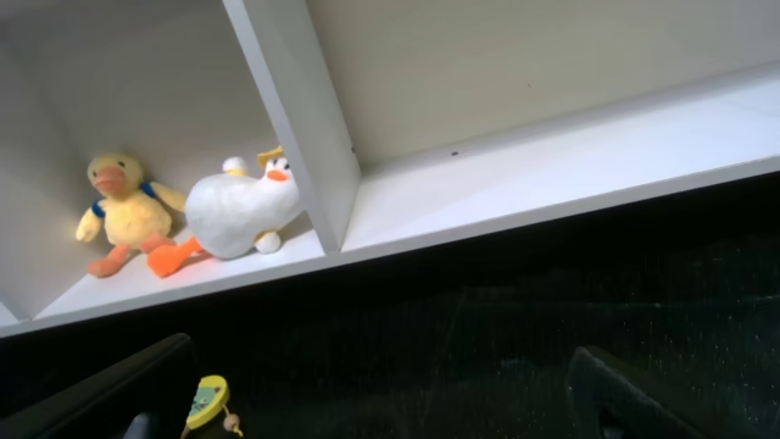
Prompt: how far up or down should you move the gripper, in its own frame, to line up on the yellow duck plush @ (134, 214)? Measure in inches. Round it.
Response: The gripper should go 5 inches down.

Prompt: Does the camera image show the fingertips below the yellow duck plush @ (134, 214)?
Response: Yes.

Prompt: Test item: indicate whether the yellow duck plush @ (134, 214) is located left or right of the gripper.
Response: The yellow duck plush @ (134, 214)? left.

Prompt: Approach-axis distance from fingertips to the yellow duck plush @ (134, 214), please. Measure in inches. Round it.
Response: 12 inches in the pointing direction.

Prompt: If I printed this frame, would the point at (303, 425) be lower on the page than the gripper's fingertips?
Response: Yes.

